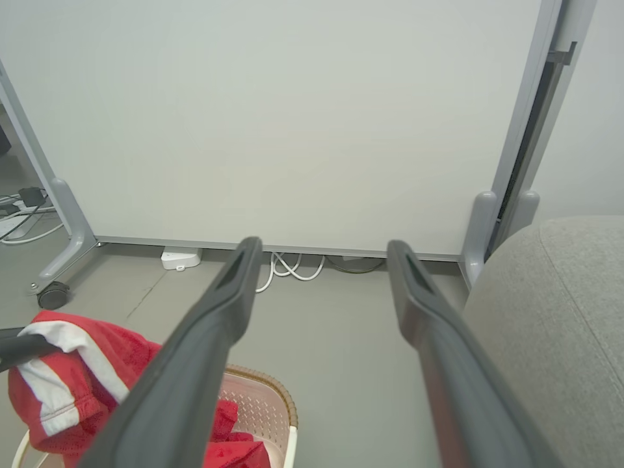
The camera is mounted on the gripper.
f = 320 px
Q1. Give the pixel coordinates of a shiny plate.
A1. I can't find the shiny plate in this picture.

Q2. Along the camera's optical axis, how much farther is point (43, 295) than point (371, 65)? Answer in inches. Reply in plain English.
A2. Point (43, 295) is farther from the camera than point (371, 65) by 8.0 inches.

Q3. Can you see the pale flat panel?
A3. yes

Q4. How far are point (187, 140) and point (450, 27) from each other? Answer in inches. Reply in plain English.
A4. Point (450, 27) lies at a distance from point (187, 140) of about 19.7 inches.

